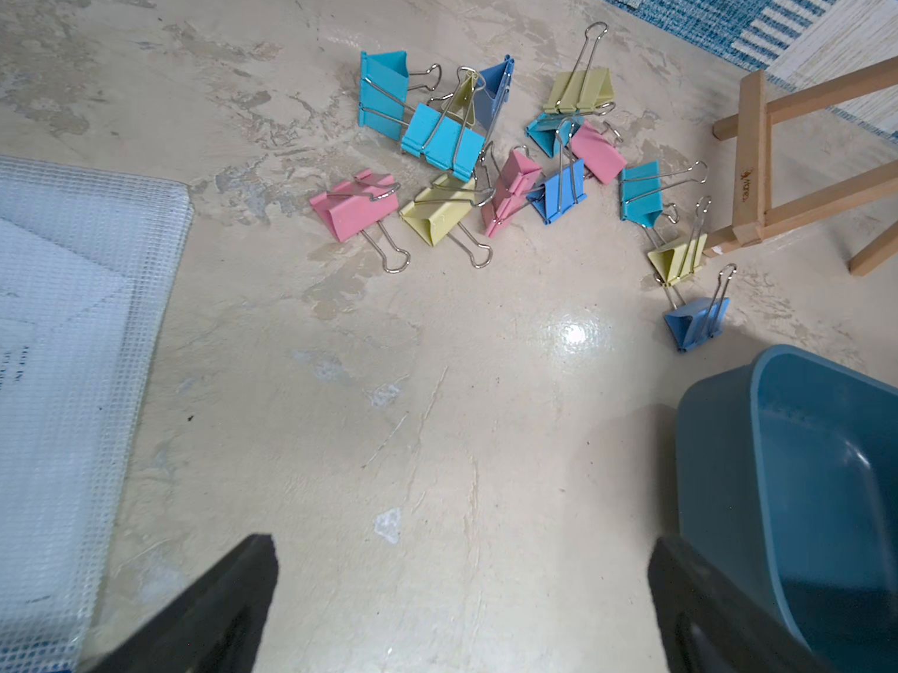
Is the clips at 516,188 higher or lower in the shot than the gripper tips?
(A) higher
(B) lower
A
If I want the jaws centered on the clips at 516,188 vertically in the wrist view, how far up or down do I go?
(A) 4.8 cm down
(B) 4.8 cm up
B
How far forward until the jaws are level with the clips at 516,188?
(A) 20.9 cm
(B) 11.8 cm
A
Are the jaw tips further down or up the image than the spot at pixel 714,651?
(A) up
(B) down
A
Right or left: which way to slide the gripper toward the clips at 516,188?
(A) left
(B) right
B
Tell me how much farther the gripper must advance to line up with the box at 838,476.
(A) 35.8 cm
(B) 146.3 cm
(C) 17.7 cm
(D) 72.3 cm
C
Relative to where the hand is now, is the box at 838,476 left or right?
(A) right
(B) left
A
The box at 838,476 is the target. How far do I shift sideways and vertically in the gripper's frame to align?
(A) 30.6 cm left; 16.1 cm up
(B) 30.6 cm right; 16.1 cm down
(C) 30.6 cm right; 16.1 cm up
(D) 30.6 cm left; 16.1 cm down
B
